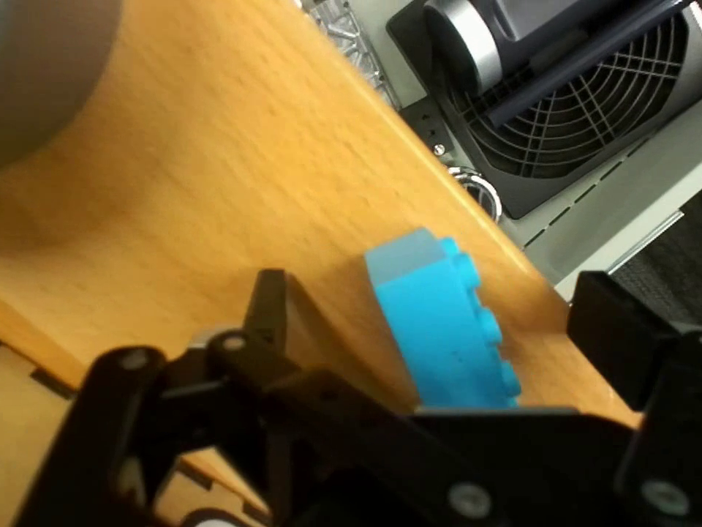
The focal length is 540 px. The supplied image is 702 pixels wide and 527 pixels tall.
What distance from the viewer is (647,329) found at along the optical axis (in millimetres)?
128

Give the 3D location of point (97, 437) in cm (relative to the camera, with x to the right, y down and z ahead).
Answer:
(-4.1, 2.8, 8.5)

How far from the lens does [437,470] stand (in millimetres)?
72

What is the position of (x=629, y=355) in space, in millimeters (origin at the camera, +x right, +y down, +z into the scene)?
(68, 23, 134)

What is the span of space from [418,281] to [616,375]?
0.056m

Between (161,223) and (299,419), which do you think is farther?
(161,223)

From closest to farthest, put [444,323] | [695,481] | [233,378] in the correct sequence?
[695,481] → [233,378] → [444,323]

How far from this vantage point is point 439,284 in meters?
0.142

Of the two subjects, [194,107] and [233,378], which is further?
[194,107]

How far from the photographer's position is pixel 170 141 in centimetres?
15.7

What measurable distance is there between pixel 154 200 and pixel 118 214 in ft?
0.041

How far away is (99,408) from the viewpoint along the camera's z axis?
0.300ft

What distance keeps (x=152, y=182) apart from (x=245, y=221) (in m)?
0.030

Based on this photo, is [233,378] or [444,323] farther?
[444,323]

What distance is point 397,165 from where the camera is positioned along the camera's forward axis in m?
0.158

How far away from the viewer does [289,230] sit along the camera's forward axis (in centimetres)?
16.4

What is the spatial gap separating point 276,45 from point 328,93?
0.019m

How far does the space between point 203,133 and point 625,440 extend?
0.129 meters

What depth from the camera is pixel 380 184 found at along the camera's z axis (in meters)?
0.160

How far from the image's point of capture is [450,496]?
0.223 feet

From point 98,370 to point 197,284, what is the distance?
0.230 ft

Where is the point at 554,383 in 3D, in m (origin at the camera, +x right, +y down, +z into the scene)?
(0.067, 0.039, 0.178)

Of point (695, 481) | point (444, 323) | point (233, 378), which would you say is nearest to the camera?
point (695, 481)
